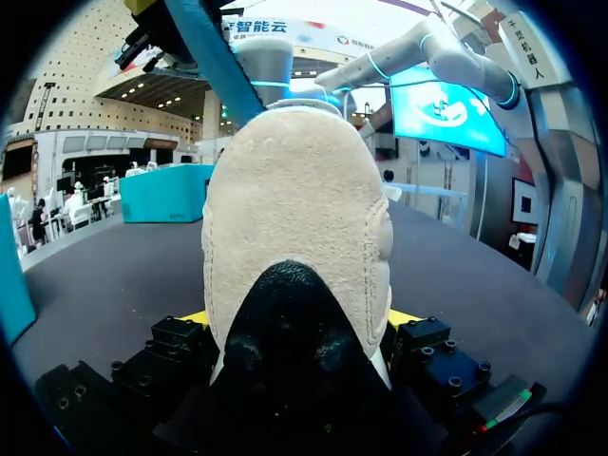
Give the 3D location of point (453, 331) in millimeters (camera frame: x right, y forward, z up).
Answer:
(117, 108, -76)

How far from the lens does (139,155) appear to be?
4514mm

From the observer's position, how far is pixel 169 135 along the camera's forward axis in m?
5.662

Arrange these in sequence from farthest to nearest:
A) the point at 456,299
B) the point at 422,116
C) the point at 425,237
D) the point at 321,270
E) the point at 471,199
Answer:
the point at 471,199
the point at 422,116
the point at 425,237
the point at 456,299
the point at 321,270

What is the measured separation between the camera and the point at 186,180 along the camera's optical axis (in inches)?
15.82

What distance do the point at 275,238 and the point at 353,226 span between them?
2.7cm

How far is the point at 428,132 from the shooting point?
1.134m

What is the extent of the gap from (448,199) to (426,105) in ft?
6.117

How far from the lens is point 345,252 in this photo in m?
0.066

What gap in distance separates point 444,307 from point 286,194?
170 millimetres

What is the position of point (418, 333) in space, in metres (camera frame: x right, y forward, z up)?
(0.048, 0.065, -0.042)

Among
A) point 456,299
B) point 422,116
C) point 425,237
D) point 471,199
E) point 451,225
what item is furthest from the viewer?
point 451,225

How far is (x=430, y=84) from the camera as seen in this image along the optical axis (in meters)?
0.988

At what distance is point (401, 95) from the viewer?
1131mm

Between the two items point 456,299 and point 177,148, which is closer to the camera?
point 456,299

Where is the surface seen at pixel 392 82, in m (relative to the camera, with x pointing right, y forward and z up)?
(0.698, 1.103, 1.156)

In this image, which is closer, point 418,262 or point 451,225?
point 418,262

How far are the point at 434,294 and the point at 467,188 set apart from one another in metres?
3.448

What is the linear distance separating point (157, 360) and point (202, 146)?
7746 millimetres

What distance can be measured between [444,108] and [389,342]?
1729mm

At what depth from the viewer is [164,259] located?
0.231m

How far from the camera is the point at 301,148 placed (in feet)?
0.214
